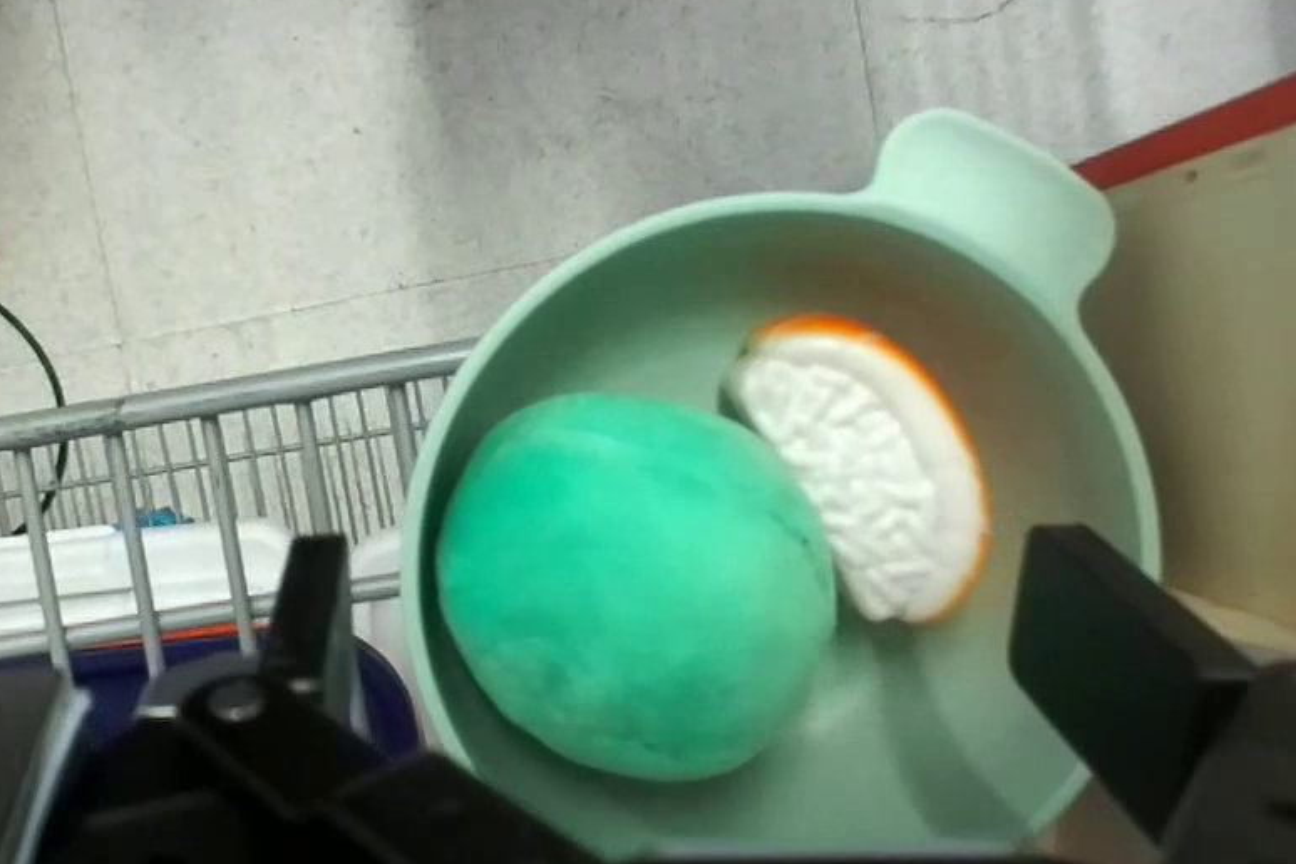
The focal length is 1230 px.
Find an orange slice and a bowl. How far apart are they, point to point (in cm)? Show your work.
Orange slice: pixel (873, 466), depth ≈ 20.9 cm
Bowl: pixel (739, 267), depth ≈ 20.6 cm
Difference across the image ≈ 4.1 cm
Depth difference = 20.9 - 20.6 = 0.3 cm
Total distance = √(difference across the image² + depth difference²) = √(4.1² + 0.3²) = 4.1 cm
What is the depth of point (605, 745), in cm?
18.9
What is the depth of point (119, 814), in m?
0.109
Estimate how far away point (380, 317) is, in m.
0.947
